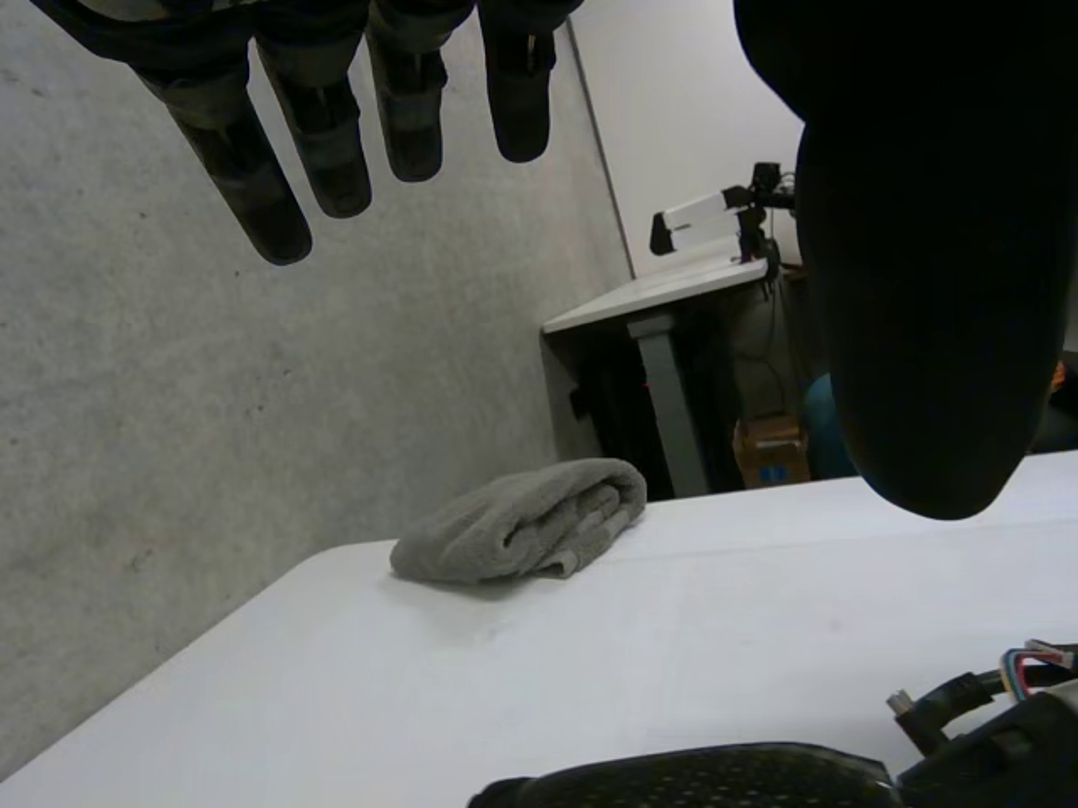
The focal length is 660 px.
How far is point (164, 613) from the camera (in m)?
0.695
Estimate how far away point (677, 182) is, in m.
2.514
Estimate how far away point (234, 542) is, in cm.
79.3
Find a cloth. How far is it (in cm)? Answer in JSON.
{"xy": [548, 520], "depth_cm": 61.4}
